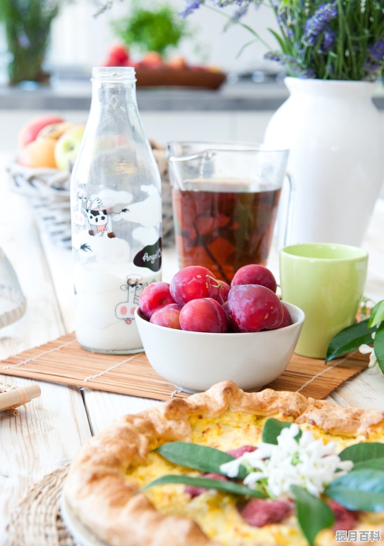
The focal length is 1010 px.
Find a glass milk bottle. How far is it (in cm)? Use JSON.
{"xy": [114, 217], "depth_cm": 90.5}
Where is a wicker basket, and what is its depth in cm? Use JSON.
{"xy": [58, 197], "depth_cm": 124.0}
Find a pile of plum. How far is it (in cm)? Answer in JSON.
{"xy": [216, 302], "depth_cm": 82.7}
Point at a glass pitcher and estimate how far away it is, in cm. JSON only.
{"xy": [224, 203], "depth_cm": 106.2}
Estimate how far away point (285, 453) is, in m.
0.673
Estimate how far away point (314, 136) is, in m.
1.111
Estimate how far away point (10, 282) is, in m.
1.007
